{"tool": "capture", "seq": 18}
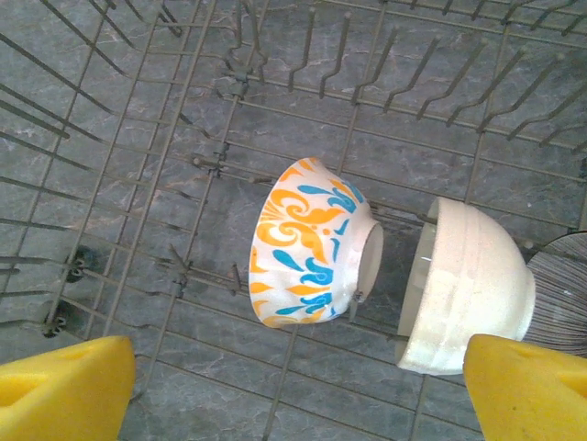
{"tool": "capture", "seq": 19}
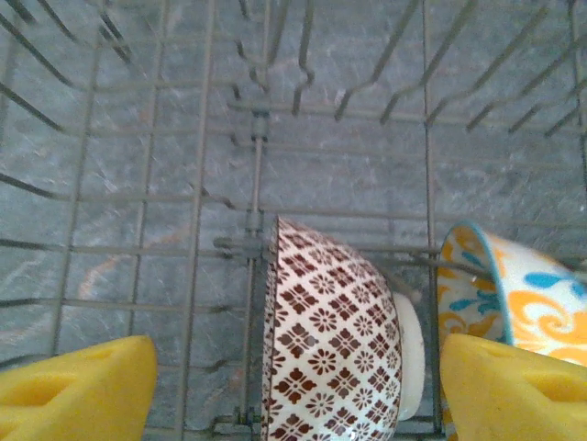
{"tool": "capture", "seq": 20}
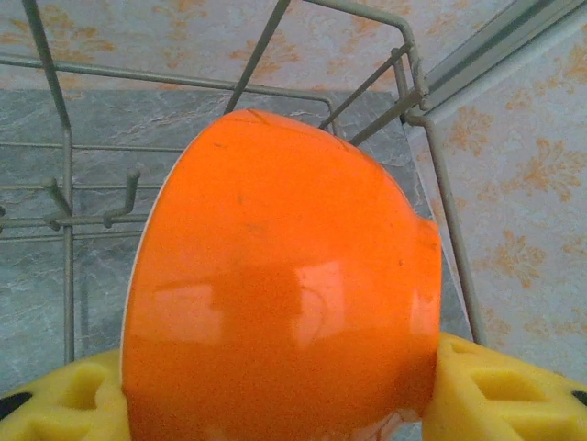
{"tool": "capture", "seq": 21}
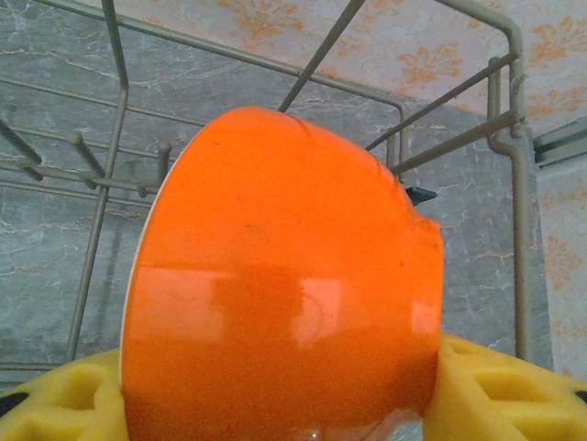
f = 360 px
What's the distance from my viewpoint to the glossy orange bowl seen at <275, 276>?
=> 6.8 cm.
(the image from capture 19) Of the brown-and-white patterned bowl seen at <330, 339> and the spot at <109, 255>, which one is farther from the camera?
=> The spot at <109, 255>.
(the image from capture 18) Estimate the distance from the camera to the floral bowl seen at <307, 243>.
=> 20.4 cm.
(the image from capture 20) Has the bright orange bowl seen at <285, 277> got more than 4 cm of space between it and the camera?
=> Yep.
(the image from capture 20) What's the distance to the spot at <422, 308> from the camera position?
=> 7.8 cm.
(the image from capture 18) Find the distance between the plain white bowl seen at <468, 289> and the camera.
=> 18.4 cm.
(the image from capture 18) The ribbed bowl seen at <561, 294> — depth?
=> 26.2 cm.
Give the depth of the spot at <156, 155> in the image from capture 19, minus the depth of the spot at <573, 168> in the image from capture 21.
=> -14.1 cm.
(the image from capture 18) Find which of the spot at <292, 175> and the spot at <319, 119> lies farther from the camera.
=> The spot at <319, 119>.
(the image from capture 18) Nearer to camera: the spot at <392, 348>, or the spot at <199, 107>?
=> The spot at <392, 348>.
